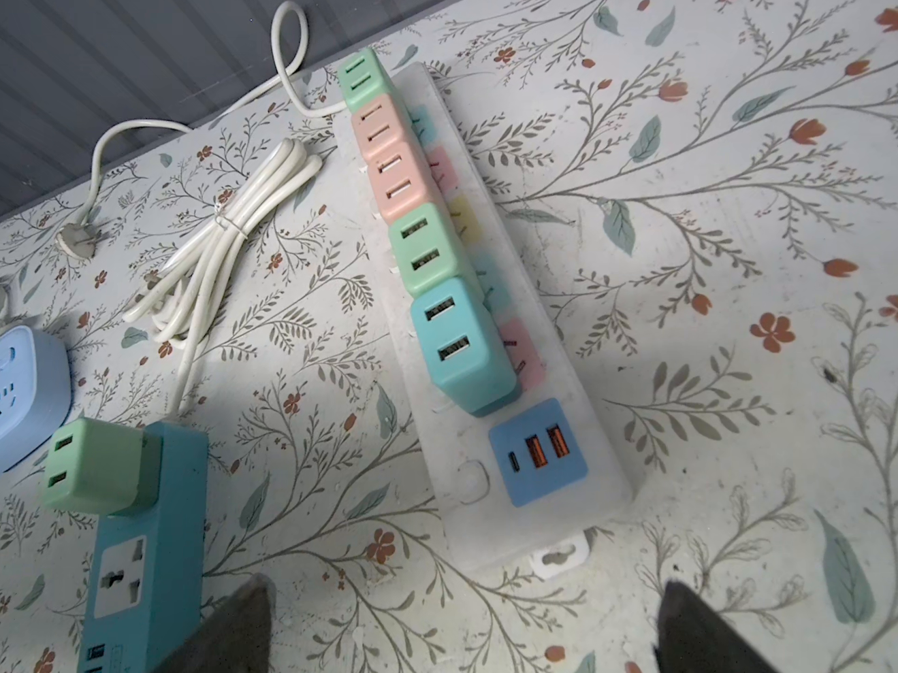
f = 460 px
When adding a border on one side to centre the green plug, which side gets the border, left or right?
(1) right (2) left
2
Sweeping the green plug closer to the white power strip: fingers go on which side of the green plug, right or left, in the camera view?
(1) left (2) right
1
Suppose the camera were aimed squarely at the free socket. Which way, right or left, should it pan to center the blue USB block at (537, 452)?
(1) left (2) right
2
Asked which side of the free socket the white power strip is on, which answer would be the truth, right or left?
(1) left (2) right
2
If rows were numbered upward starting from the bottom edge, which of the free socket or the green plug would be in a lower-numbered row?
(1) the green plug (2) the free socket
2
